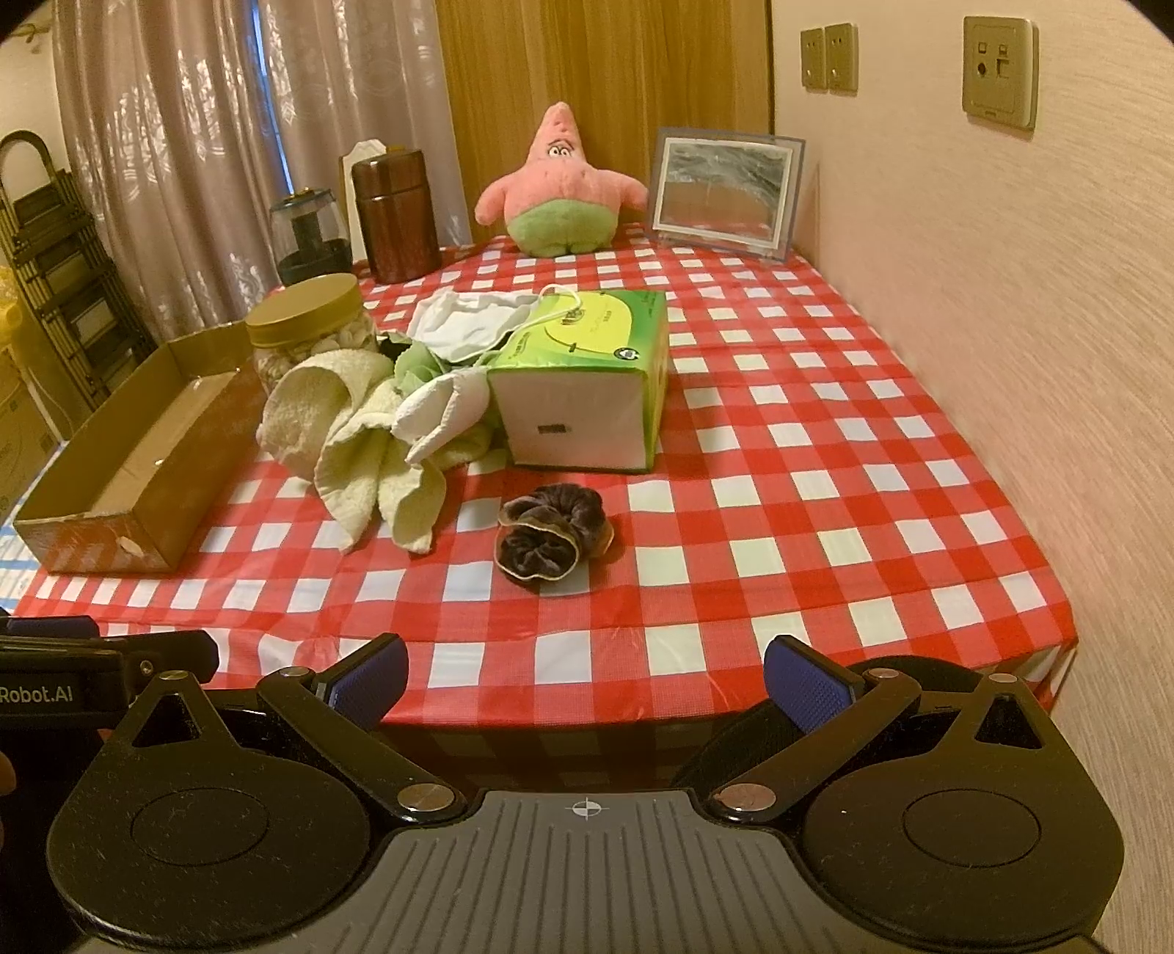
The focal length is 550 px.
Relative to the dark scrunchie, is the pink plush closer to or farther from the camera?
Answer: farther
The green tissue box at <587, 382> is the goal; which way does the pink plush move relative to the camera: farther or closer?
Answer: closer
Does the width of the dark scrunchie fall short of 4.4 cm? True or false?
Answer: false
